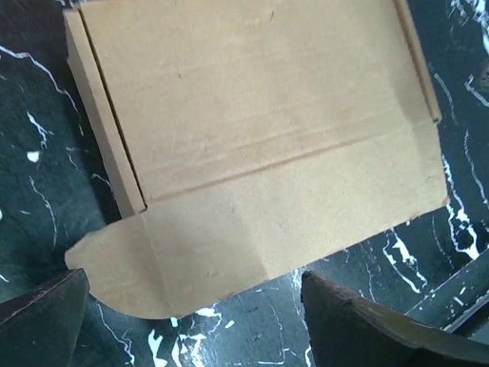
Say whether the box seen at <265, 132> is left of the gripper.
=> no
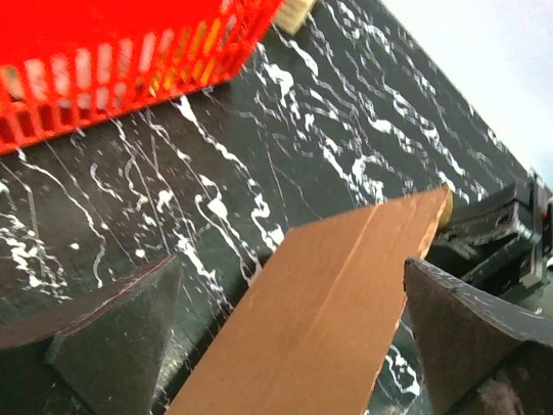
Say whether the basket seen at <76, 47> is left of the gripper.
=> yes
